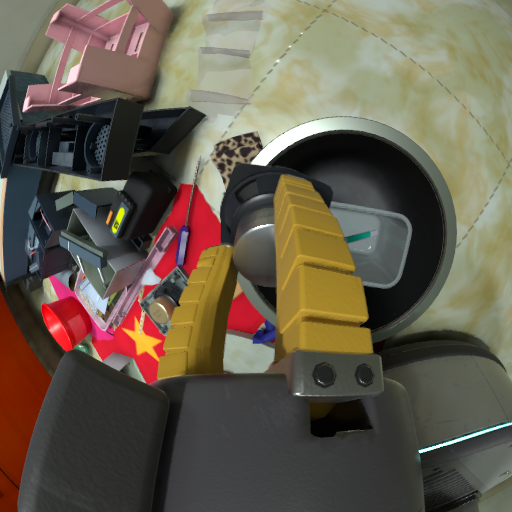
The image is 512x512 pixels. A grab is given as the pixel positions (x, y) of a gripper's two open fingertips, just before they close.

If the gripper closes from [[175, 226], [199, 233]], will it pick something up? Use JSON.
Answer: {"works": false, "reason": "blocked"}

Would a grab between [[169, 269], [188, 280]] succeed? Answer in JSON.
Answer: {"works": false, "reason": "slips"}

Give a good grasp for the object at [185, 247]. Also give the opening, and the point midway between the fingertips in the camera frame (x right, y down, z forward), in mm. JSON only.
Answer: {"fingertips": [[180, 224], [195, 237]], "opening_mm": 37, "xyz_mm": [-116, -43, 384]}

